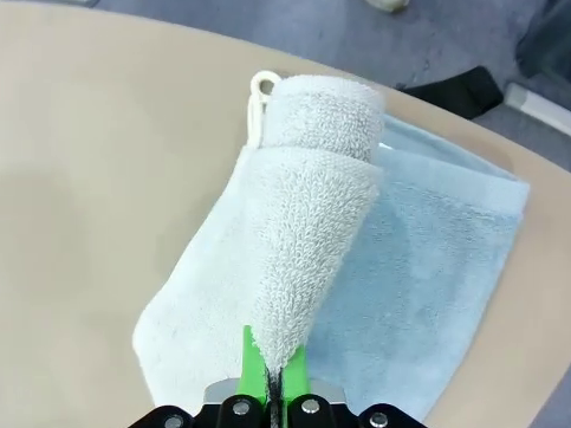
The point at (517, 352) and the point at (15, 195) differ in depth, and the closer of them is the point at (517, 352).
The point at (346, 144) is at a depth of 0.131 m.
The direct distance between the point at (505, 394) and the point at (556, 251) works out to 0.105 m.
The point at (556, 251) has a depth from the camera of 0.240 m.
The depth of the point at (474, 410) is 0.263 m.
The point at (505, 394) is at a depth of 0.255 m.
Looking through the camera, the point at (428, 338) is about 0.250 m away.
